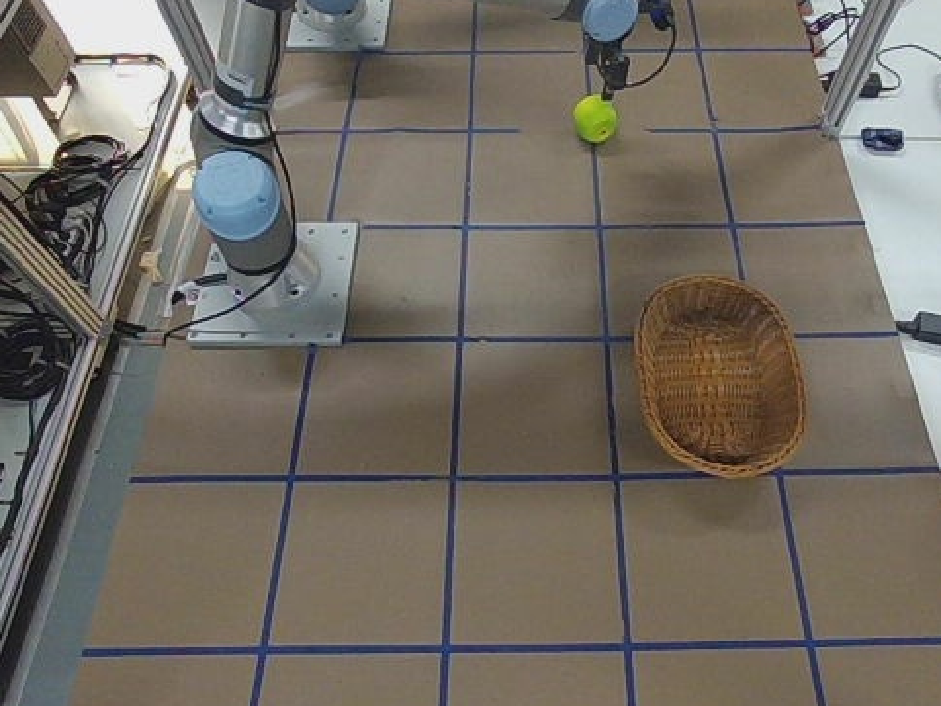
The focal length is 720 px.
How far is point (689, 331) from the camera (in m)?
1.17
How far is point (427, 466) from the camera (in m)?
1.07
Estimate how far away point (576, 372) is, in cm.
115.0
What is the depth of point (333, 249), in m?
1.26
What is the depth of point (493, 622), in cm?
96.1
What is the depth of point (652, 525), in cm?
102.4
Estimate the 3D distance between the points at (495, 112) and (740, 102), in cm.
49.4
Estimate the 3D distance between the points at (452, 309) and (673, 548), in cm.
52.3
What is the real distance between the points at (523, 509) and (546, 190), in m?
0.62
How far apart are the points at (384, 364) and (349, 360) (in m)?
0.06
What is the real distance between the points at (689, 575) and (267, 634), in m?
0.57
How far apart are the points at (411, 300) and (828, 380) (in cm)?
68.9
